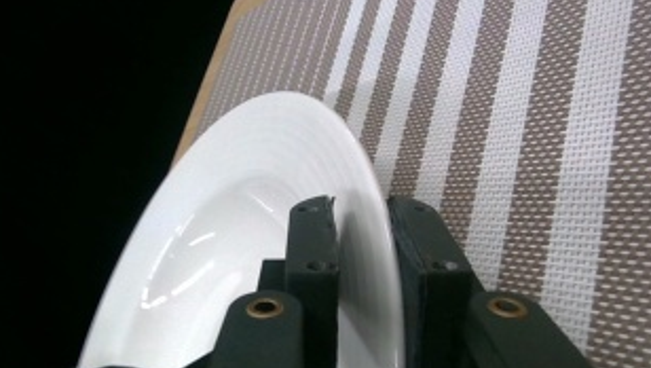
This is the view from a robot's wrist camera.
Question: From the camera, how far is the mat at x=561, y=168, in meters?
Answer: Roughly 0.113 meters.

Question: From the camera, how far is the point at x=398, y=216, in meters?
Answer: Roughly 0.093 meters.

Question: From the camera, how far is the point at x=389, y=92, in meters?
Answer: Roughly 0.177 meters.

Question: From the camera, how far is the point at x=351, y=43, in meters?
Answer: Roughly 0.212 meters.

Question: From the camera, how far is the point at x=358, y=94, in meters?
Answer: Roughly 0.193 meters.

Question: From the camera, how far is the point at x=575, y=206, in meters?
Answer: Roughly 0.107 meters.

